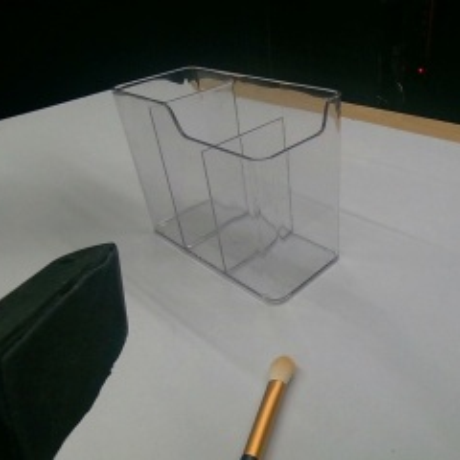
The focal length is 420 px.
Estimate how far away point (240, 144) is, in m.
0.225
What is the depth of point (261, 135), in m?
0.233
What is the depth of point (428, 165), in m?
0.358
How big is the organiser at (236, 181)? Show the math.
True span ≈ 12.3 cm
Edge pixels: (224, 273), (228, 74)
Span in the image = √((228 − 224)² + (273 − 74)²) = 199 px
